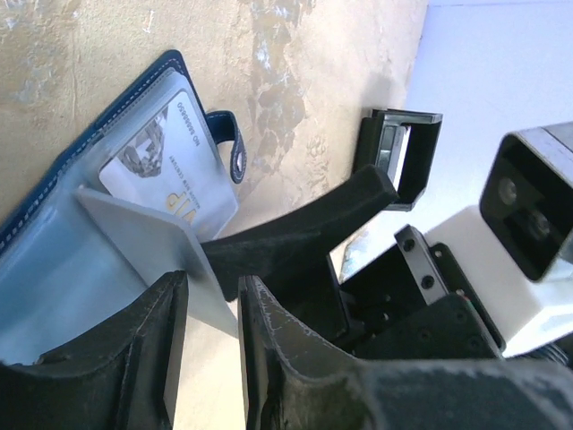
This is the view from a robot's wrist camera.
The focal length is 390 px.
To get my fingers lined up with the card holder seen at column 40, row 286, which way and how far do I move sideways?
Maybe 2.6 in to the left.
